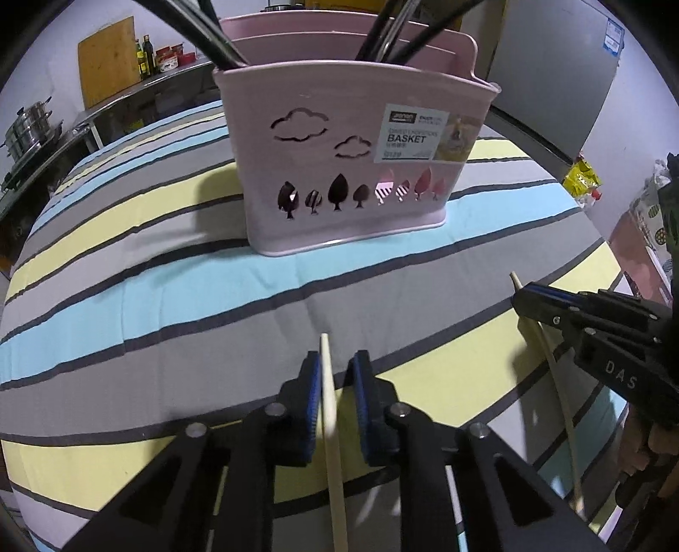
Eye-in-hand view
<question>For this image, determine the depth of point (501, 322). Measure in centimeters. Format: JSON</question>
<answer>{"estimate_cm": 14}</answer>
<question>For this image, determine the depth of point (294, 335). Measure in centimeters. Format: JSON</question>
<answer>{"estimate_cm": 13}</answer>
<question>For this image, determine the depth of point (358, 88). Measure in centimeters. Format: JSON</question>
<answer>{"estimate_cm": 8}</answer>
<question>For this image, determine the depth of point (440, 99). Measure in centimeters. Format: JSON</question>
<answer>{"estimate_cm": 9}</answer>
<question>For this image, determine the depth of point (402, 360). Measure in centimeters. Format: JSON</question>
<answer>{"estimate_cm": 13}</answer>
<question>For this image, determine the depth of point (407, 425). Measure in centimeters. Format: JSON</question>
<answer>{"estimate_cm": 7}</answer>
